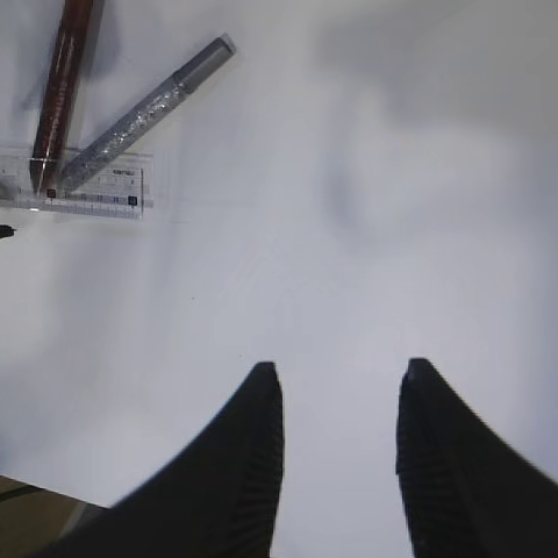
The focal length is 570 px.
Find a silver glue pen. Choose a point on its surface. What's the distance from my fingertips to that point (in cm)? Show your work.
Where the fingertips would meet: pixel (336, 377), depth: about 12.1 cm
Silver glue pen: pixel (188, 78), depth: about 30.9 cm
Ahead = object depth - fingertip depth = 30.9 - 12.1 = 18.8 cm
Right of the fingertips: about -8.1 cm
Down from the fingertips: about -12.2 cm
Straight-line distance = sqrt(ahead^2 + right^2 + down^2) = sqrt(18.8^2 + (-8.1)^2 + (-12.2)^2) = 23.8 cm
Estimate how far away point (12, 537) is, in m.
1.25
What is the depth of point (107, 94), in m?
0.33
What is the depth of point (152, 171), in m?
0.33
